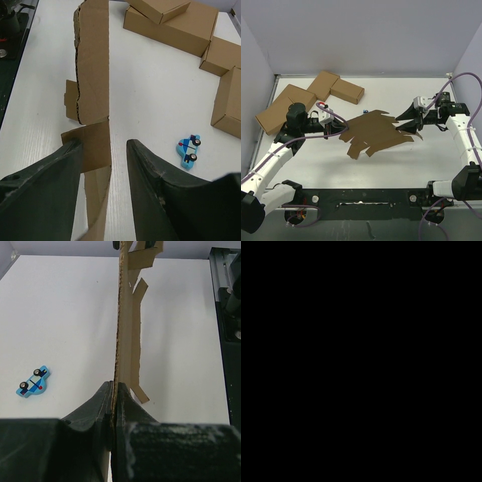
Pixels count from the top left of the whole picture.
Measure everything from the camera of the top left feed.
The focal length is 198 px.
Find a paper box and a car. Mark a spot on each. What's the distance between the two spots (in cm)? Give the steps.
Paper box: at (93, 60), depth ≈ 12.2 cm
Car: at (188, 149), depth ≈ 41.5 cm
Gap in the image plane ≈ 20.8 cm
Depth gap = 41.5 - 12.2 = 29.3 cm
Total distance = √(gap in the image plane² + depth gap²) = √(20.8² + 29.3²) = 35.9 cm
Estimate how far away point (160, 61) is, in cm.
57.2
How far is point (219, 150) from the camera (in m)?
0.442
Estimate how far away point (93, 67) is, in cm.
12.3
